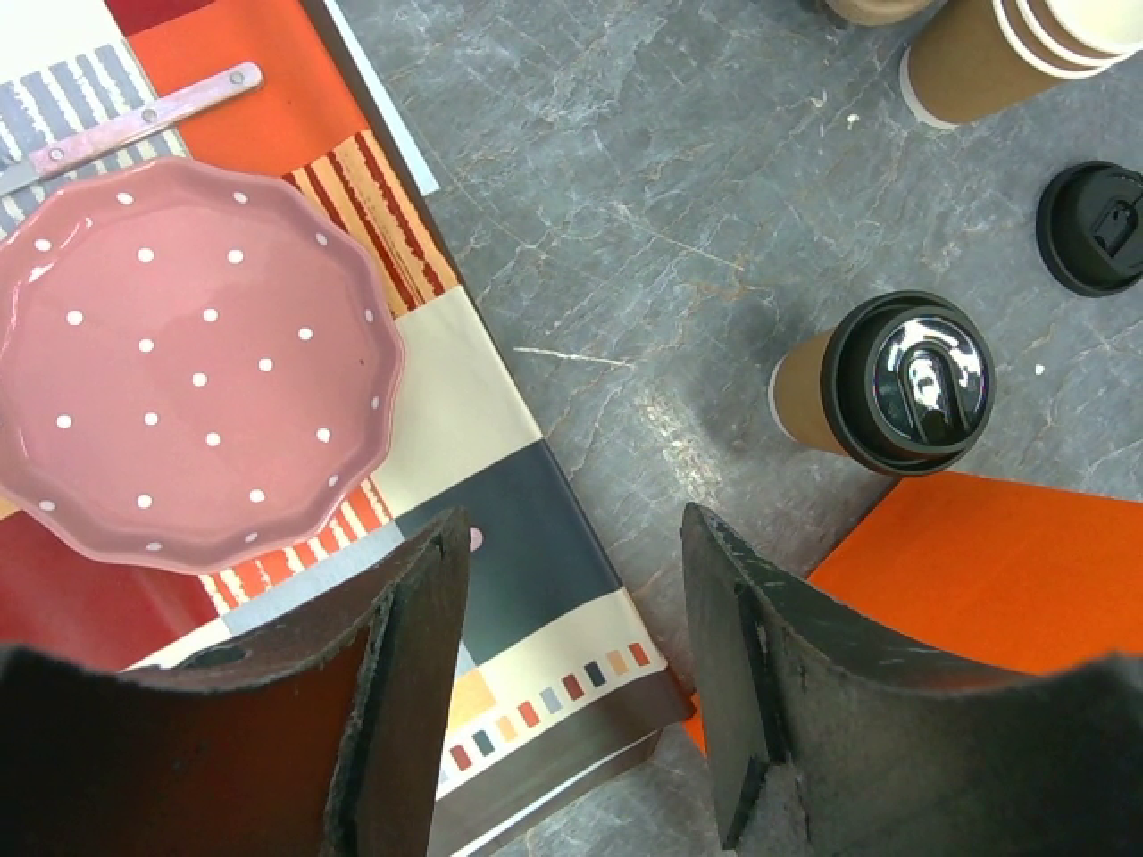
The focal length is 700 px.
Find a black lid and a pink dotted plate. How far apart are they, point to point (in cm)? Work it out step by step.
Black lid: pixel (1090, 218), depth ≈ 43.9 cm
Pink dotted plate: pixel (204, 356), depth ≈ 34.3 cm
Gap across the image ≈ 51.8 cm
Depth gap = 43.9 - 34.3 = 9.6 cm
Straight-line distance = sqrt(gap across the image^2 + depth gap^2) = sqrt(51.8^2 + 9.6^2) = 52.7 cm
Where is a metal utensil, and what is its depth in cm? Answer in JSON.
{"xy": [77, 150], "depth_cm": 33.8}
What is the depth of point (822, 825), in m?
0.069
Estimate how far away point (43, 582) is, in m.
0.330
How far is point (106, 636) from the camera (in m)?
0.337
